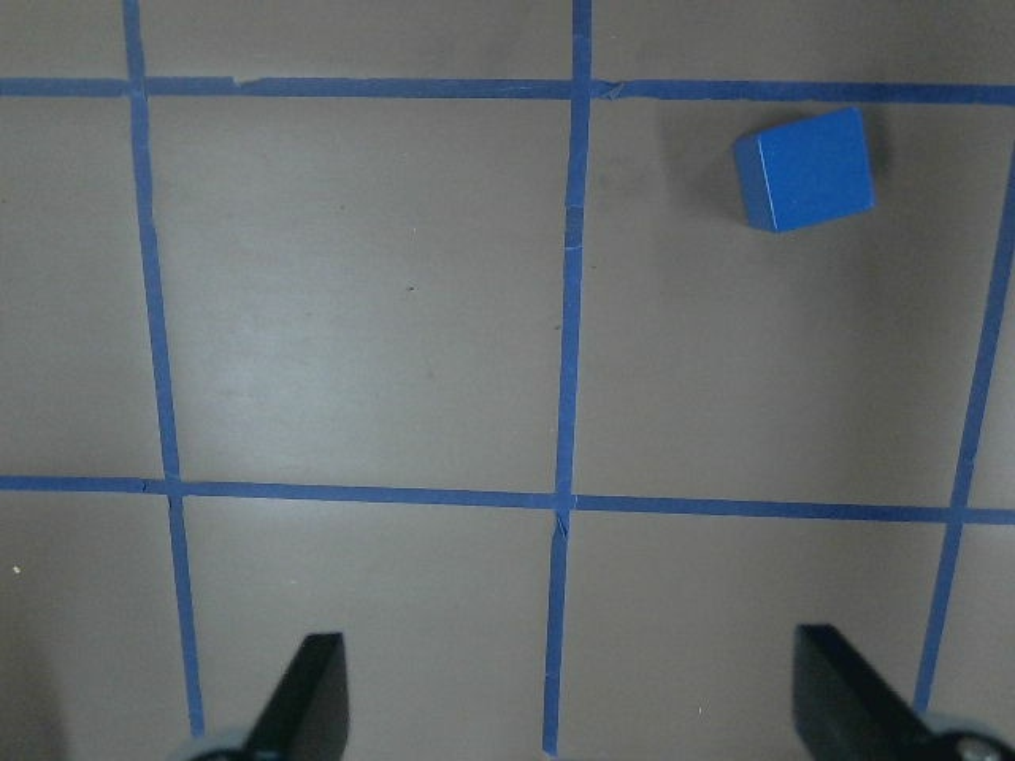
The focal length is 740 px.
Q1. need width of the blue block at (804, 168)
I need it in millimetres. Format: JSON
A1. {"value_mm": 62}

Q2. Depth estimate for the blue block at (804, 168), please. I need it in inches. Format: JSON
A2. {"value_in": 13.9}

